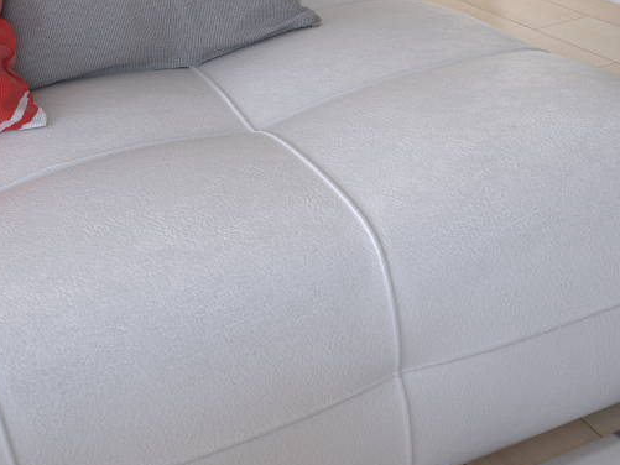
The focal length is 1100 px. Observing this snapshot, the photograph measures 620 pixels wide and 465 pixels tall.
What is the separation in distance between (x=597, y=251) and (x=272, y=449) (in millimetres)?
431

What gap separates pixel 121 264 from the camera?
3.71 ft

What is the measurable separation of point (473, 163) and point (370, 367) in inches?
10.2

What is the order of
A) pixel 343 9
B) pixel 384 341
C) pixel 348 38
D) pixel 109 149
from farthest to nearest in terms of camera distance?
pixel 343 9
pixel 348 38
pixel 109 149
pixel 384 341

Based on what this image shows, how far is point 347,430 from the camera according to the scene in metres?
1.21

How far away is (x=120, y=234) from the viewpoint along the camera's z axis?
118 cm

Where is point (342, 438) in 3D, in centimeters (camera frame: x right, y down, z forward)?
(4, 23, 121)

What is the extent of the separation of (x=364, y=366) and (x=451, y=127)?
12.6 inches

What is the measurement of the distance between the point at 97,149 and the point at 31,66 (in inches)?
9.8

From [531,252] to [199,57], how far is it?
0.71 metres

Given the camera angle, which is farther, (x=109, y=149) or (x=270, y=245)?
(x=109, y=149)

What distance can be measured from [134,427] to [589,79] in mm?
724

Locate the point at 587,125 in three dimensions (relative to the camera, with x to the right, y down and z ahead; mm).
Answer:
(328, -127, 1285)

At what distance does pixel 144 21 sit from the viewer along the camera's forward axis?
164cm

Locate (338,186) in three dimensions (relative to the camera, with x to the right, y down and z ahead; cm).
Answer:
(3, -5, 124)

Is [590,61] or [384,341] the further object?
[590,61]

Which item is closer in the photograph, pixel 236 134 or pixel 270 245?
pixel 270 245

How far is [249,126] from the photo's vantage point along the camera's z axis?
150cm

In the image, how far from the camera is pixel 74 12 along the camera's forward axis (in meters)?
1.60

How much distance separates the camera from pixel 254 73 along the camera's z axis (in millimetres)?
1619

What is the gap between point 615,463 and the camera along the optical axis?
137cm

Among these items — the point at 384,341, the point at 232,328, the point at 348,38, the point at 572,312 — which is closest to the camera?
the point at 232,328

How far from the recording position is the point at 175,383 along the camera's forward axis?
1099 millimetres
